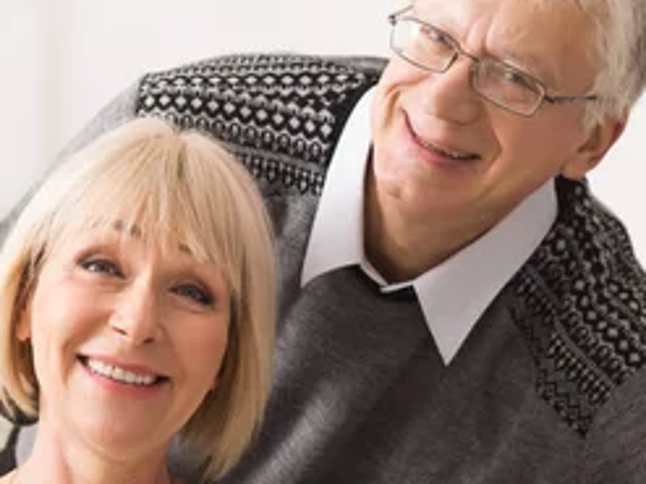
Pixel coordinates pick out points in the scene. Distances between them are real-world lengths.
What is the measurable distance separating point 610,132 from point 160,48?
1.56m

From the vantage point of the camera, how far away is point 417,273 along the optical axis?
6.74 ft

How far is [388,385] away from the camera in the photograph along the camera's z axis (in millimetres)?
2078

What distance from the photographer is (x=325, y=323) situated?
207 centimetres

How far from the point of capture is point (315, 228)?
2.05m

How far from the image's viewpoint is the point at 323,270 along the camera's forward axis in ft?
6.67

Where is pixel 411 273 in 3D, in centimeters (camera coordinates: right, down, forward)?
(8, 3, 206)

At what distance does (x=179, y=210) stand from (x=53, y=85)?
1.79m

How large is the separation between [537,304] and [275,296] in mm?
286

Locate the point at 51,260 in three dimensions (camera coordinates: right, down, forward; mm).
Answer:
(-228, 15, 1801)

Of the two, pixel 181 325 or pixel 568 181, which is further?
pixel 568 181

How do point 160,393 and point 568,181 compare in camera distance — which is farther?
point 568,181

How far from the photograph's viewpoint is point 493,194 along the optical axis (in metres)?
1.98

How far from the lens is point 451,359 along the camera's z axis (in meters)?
2.05

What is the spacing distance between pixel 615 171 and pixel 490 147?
1.41 m

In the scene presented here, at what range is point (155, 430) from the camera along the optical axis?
5.84 ft

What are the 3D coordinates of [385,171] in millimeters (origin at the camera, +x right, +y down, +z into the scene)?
(57, -64, 1973)

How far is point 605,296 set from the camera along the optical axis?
2.03m

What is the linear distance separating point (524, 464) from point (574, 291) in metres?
0.17

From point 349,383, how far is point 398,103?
283 millimetres
